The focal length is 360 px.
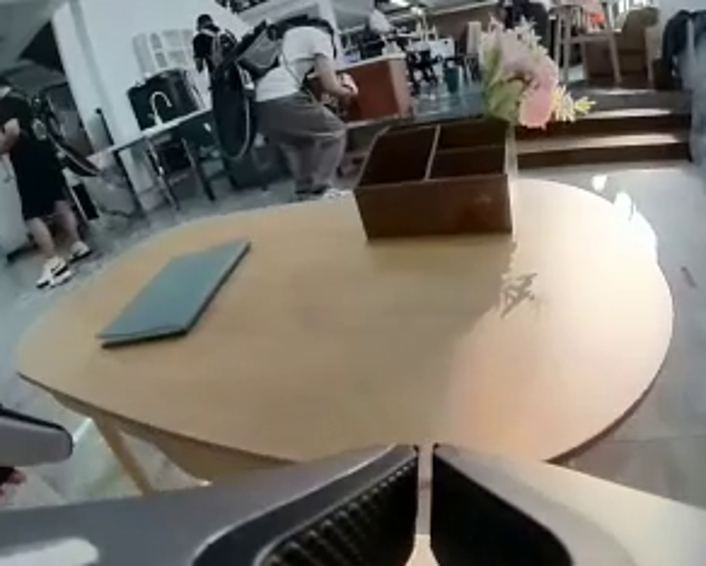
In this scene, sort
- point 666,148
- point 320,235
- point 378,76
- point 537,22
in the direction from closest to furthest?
1. point 320,235
2. point 666,148
3. point 378,76
4. point 537,22

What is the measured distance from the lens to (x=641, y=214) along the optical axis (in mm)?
1101

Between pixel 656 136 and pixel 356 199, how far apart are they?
2.091 metres

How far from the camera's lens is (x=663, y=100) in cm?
164.6

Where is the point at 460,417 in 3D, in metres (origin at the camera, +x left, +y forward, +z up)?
(-0.064, 0.210, -0.084)

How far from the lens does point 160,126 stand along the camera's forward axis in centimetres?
316.7

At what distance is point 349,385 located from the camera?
0.867 ft

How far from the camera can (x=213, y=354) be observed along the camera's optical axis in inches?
13.88

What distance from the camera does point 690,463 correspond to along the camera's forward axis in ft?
1.390

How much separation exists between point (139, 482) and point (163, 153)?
351.0 centimetres

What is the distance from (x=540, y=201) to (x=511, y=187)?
8.9 centimetres

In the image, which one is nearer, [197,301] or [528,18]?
[197,301]

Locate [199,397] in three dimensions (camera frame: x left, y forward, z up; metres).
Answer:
(0.132, 0.302, -0.097)

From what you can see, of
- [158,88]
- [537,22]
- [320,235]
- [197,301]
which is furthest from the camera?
[158,88]

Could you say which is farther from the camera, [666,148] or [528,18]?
[528,18]

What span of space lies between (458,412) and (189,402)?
22.2 cm

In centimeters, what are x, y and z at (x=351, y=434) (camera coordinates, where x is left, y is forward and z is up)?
(0.3, 22.8, -9.7)

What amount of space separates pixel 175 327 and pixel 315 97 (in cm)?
178.4

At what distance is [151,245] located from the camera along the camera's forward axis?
0.774 m

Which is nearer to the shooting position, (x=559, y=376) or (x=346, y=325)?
(x=559, y=376)

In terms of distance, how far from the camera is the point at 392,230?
446 millimetres

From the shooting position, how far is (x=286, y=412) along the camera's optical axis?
0.854 ft

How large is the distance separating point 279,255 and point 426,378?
0.322 metres
